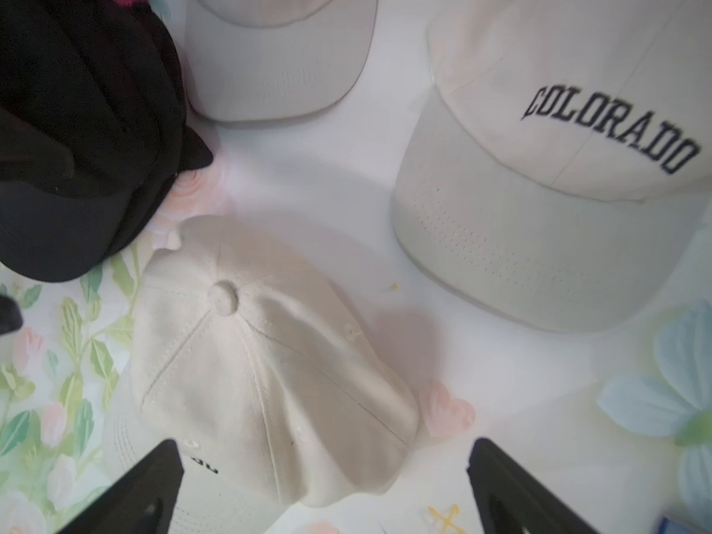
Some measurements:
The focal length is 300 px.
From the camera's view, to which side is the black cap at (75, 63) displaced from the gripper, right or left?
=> left
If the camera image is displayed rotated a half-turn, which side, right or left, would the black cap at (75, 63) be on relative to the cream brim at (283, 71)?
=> right
